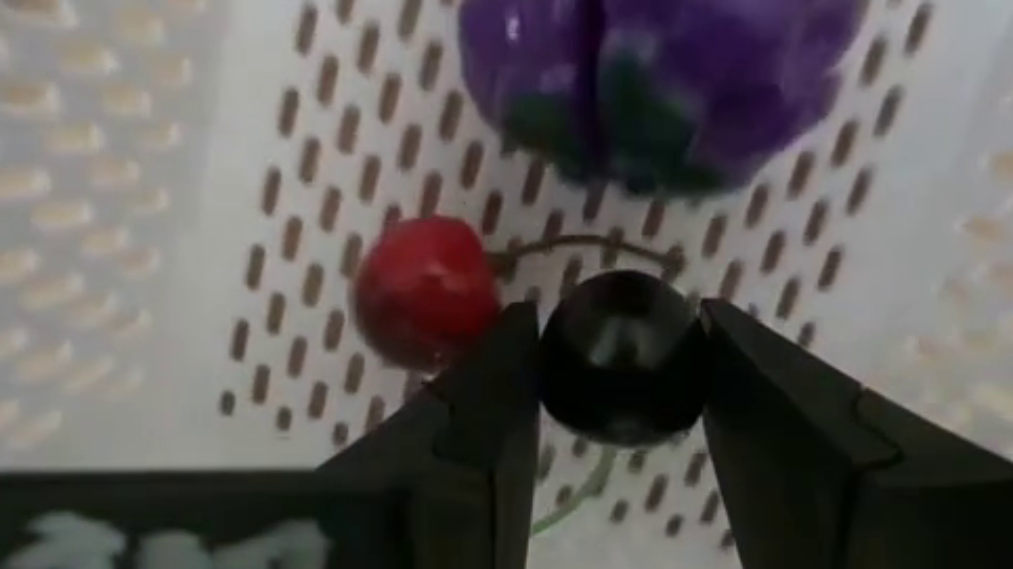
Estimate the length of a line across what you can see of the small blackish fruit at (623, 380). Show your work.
True size ≈ 2.5 cm
Endpoints: (623, 269), (623, 446)
Size in pixels = 446 - 269 = 177 px
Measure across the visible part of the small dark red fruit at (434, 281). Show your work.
True size ≈ 2.4 cm
Endpoints: (368, 337), (481, 243)
Size in pixels = √((481 - 368)² + (337 - 243)²) = 147 px
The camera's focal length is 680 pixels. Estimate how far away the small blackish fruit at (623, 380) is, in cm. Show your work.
Distance = focal length × true size / size in pixels = 680 × 2.5 / 177 = 9.6 cm
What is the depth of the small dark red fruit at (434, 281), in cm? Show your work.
Distance = focal length × true size / size in pixels = 680 × 2.4 / 147 = 11.1 cm
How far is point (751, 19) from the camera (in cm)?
7.8
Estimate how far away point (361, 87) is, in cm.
12.2
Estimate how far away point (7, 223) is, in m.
0.102
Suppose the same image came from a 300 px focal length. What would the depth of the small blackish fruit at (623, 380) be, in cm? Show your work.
Distance = focal length × true size / size in pixels = 300 × 2.5 / 177 = 4.2 cm
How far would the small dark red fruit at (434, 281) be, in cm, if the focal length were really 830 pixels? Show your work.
Distance = focal length × true size / size in pixels = 830 × 2.4 / 147 = 13.6 cm
